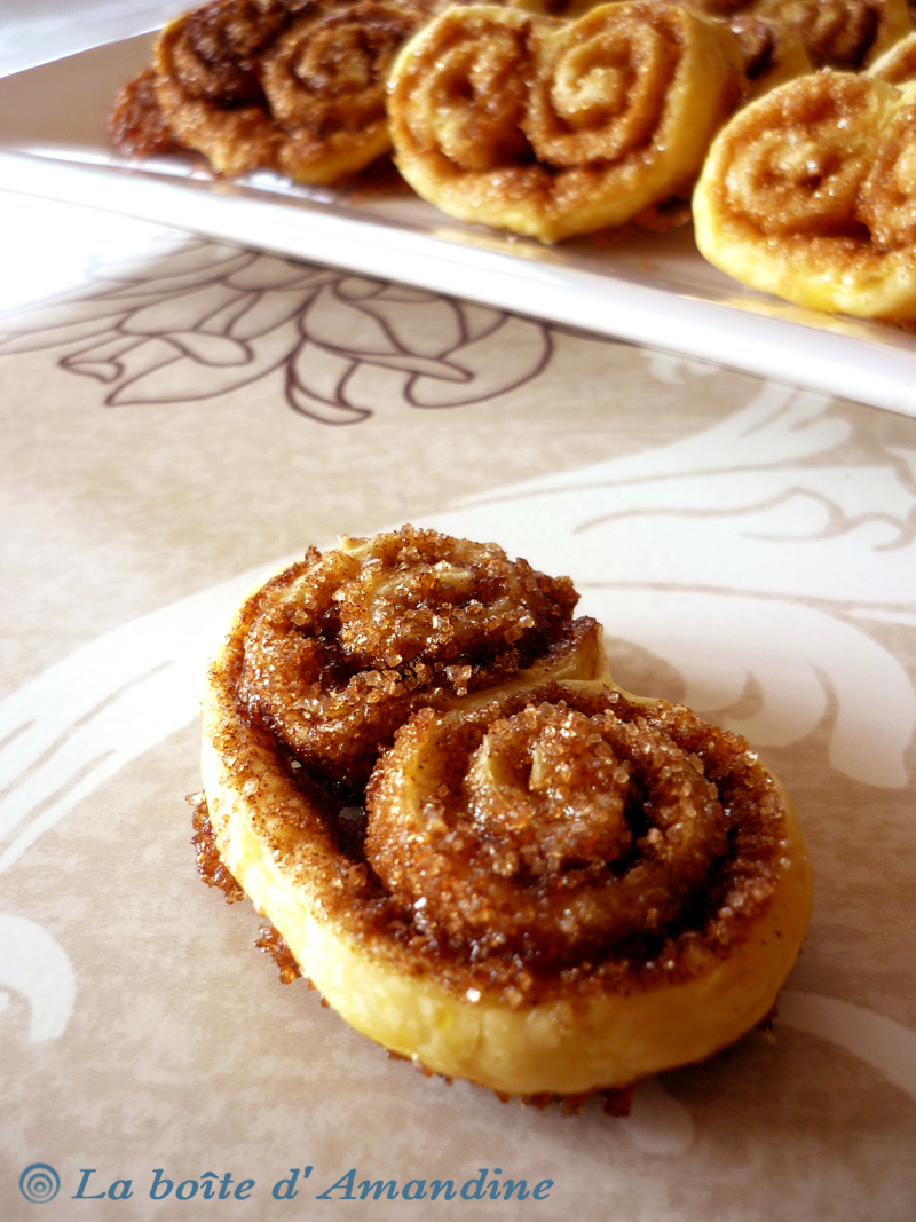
range to the palmier pastry @ column 511, row 844 - 143mm.
